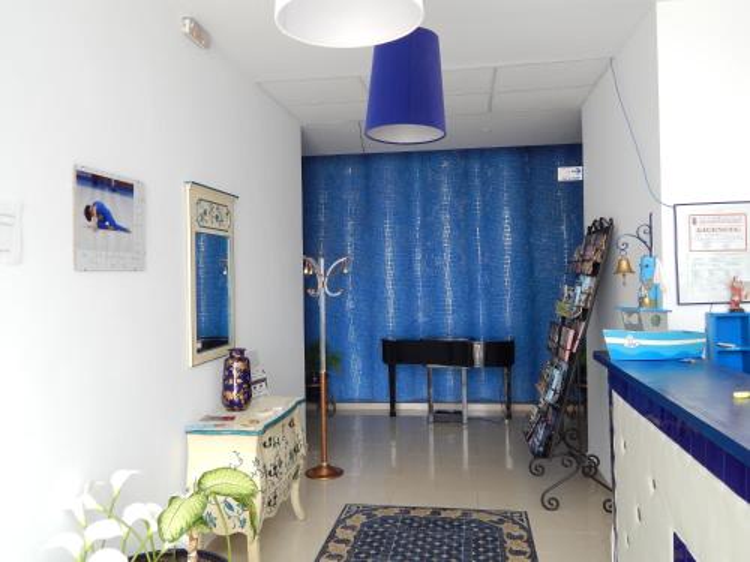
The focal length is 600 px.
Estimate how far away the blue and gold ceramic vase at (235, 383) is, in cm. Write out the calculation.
Edge pixels: (237, 347), (236, 411)
Real size ≈ 38.6 cm
Apparent size = √((237 - 236)² + (411 - 347)²) = 64 px
Distance = focal length × real size / apparent size = 600 × 38.6 / 64 = 361.9 cm
